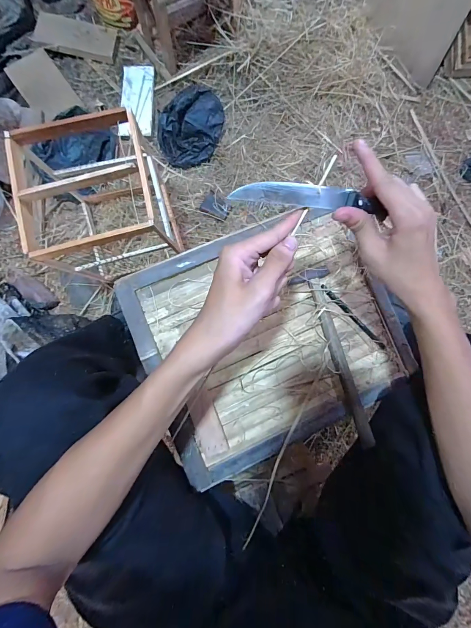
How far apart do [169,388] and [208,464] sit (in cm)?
27.0

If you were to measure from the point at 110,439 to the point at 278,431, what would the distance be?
28.9 centimetres

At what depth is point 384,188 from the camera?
0.858 ft

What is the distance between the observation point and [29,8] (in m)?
0.86

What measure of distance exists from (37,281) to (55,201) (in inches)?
8.91

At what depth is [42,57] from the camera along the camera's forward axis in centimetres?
87.2

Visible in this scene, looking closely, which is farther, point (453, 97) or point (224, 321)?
point (453, 97)

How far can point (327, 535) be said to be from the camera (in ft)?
1.60

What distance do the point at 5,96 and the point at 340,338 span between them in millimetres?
1106

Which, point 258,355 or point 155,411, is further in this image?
point 258,355

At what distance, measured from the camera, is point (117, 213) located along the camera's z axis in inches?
33.04

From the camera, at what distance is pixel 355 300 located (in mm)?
511

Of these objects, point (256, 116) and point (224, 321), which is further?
point (256, 116)

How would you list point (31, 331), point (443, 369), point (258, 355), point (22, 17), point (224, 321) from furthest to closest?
point (22, 17), point (31, 331), point (258, 355), point (443, 369), point (224, 321)

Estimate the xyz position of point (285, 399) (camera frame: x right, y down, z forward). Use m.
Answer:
(0.081, 0.130, 0.501)

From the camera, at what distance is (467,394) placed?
11.51 inches

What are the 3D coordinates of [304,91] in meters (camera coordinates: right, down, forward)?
(0.208, -0.667, 0.860)

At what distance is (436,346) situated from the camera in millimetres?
298

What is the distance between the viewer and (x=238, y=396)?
19.64 inches

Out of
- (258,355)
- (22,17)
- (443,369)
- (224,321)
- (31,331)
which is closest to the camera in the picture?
(224,321)

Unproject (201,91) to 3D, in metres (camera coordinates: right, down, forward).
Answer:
(-0.093, -0.623, 0.826)

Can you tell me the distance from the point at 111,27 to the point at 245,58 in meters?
0.43

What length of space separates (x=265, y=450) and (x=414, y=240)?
0.36 meters
